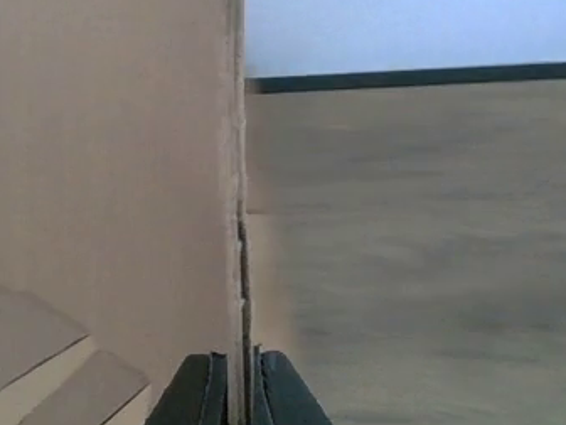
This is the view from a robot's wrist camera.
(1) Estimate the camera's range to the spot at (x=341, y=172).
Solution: The spot at (x=341, y=172) sits about 0.57 meters away.
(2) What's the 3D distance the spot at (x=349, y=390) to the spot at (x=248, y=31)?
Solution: Just about 0.31 meters.
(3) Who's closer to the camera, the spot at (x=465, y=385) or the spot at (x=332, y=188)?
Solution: Looks like the spot at (x=465, y=385).
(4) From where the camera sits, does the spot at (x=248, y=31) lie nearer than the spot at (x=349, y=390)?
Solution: No.
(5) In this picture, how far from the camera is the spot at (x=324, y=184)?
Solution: The depth is 0.57 meters.
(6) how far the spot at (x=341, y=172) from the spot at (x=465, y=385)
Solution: Around 0.19 meters.
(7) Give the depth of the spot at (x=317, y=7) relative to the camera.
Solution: Around 0.56 meters.
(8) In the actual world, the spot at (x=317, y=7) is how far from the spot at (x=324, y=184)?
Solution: Close to 0.15 meters.
